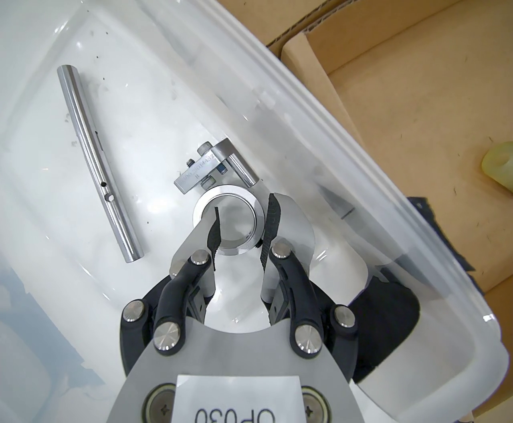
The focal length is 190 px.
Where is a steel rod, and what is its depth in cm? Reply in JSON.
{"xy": [98, 159], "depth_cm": 14.3}
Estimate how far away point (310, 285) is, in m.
0.074
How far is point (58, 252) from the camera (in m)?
0.171
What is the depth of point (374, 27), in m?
0.088
